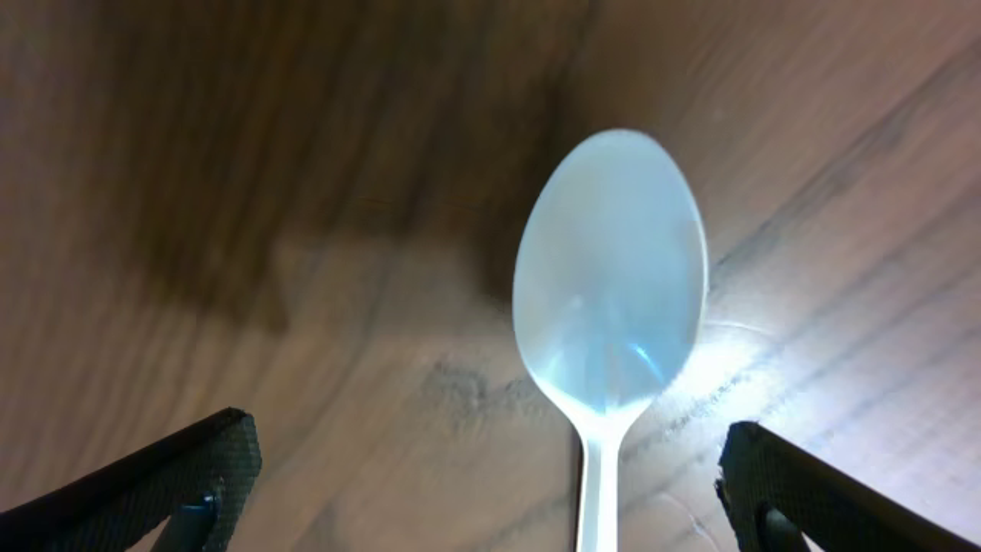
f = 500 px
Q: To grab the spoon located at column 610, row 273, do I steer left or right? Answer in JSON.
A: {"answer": "right"}
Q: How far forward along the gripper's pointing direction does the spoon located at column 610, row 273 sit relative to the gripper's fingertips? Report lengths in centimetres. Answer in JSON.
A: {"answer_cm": 1.6}
